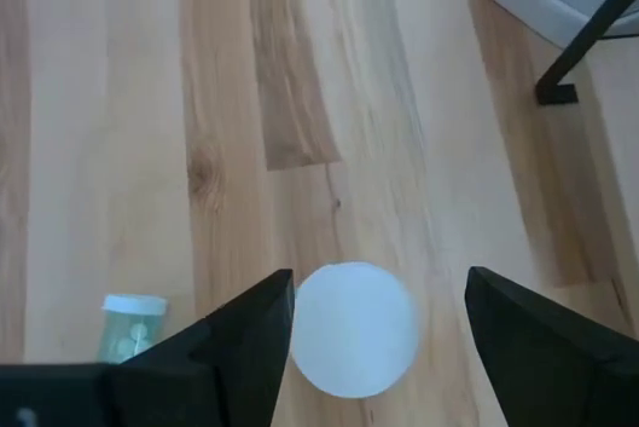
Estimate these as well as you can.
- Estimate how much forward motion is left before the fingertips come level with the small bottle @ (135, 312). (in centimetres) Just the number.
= 5.5
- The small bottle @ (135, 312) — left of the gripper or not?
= Yes.
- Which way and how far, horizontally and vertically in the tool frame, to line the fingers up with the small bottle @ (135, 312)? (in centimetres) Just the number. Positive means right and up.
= (-10.7, -4.7)
